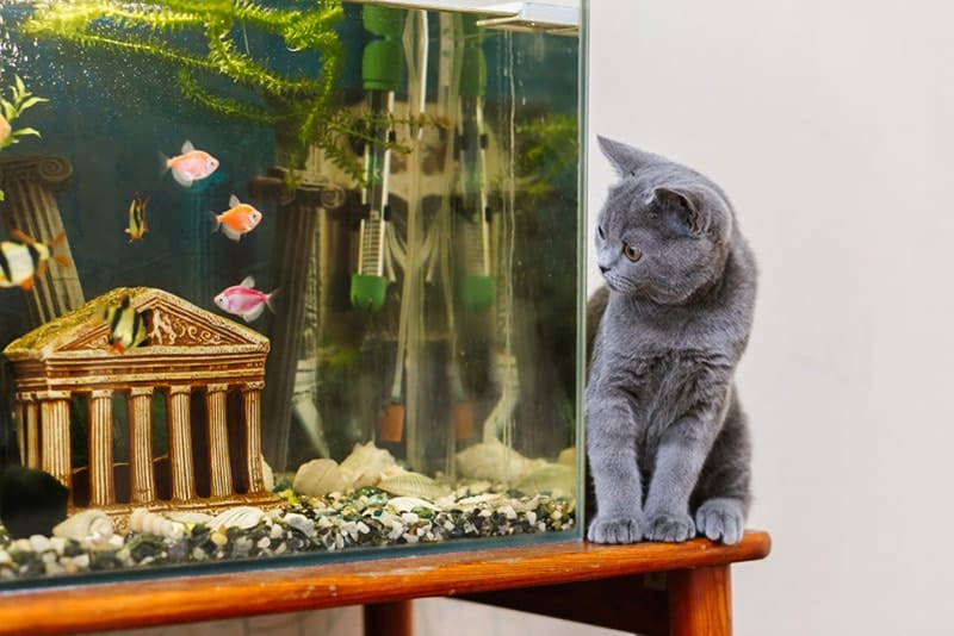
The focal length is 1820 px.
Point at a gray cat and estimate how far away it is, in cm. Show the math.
Pixel: (669, 359)
Opposite edges: (662, 159), (673, 541)
Apparent span = sqrt((673 - 662)^2 + (541 - 159)^2) = 382 px
Actual span: about 29.0 cm
Distance = focal length * actual span / apparent span = 1820 * 29.0 / 382 = 138.2 cm
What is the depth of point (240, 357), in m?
1.29
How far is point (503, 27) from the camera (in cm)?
136.7
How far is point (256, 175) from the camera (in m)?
1.29
